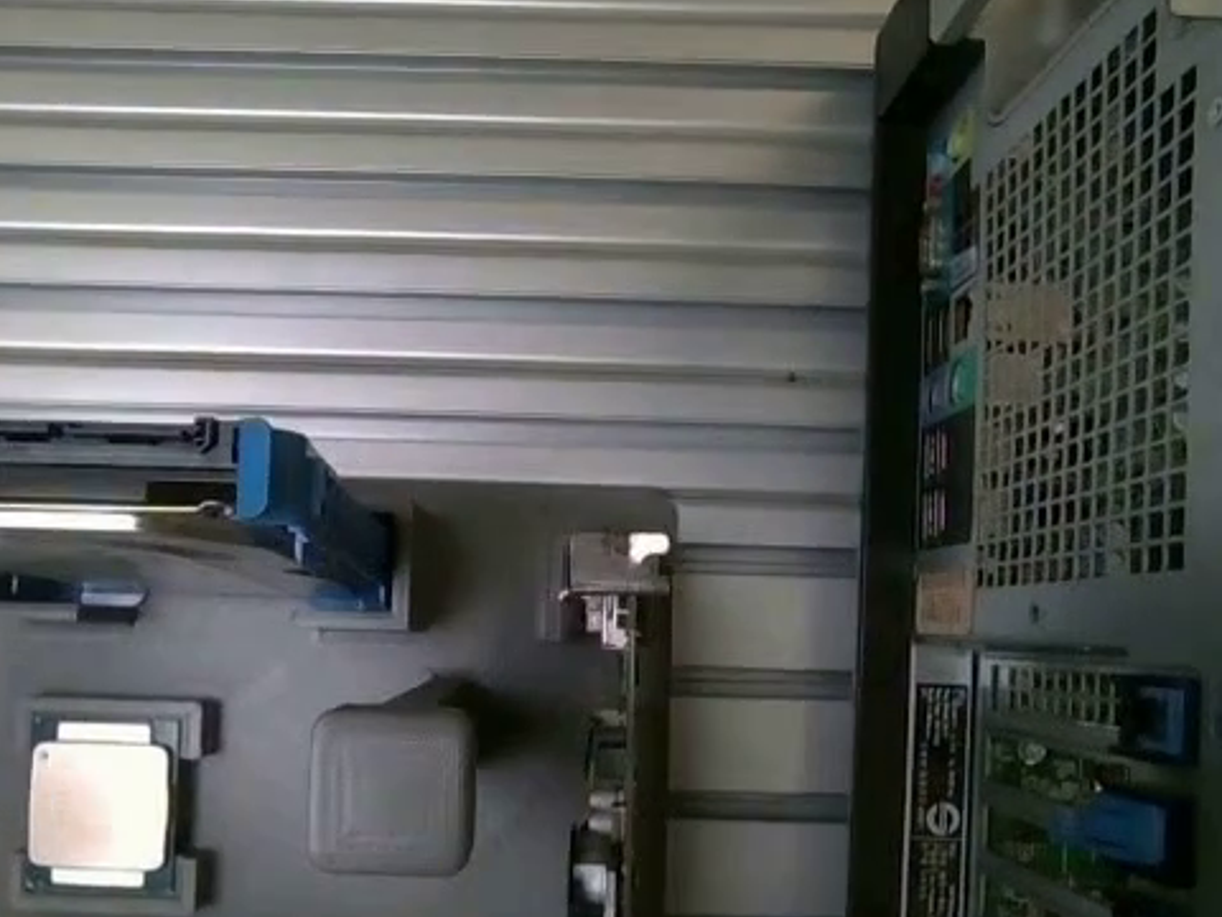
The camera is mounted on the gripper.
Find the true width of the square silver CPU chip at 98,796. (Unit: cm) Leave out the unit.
4.3
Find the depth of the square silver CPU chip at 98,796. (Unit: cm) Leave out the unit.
30.0
